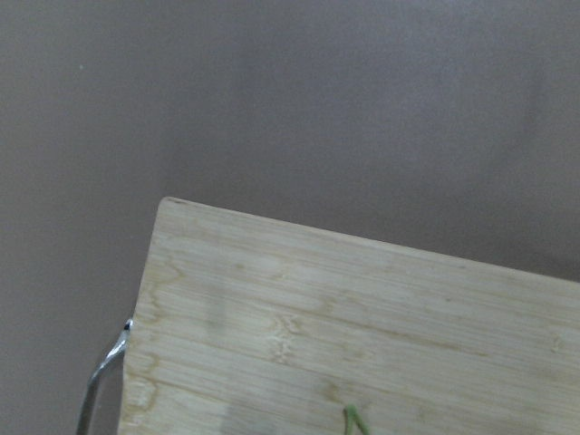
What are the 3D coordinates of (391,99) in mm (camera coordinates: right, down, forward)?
(50, -59, 212)

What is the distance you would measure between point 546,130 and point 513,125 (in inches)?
0.60

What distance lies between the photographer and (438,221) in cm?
20.4

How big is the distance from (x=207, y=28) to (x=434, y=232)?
159mm

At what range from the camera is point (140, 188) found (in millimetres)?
222

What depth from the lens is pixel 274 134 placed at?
21.6 cm

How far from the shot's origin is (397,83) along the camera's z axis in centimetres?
21.2

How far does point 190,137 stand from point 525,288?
0.177 metres

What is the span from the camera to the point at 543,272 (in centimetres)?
19.7

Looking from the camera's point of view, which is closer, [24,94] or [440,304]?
[440,304]

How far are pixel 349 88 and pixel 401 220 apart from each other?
0.237 ft

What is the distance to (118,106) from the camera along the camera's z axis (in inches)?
8.92

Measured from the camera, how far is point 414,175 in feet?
0.681

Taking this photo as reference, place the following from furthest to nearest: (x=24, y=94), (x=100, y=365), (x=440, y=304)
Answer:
(x=24, y=94) > (x=100, y=365) > (x=440, y=304)

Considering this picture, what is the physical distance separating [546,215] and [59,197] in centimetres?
24.9

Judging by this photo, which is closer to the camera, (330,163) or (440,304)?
(440,304)

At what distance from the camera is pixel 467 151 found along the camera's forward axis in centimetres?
20.6

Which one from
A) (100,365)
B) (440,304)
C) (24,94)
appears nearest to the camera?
(440,304)

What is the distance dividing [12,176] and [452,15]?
24.9 cm

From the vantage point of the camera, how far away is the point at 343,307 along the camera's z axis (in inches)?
7.59

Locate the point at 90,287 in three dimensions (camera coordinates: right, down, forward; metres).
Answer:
(-0.106, 0.038, 0.221)

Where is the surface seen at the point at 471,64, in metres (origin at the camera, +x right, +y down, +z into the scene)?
(0.090, -0.075, 0.209)

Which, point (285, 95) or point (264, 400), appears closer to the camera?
point (264, 400)
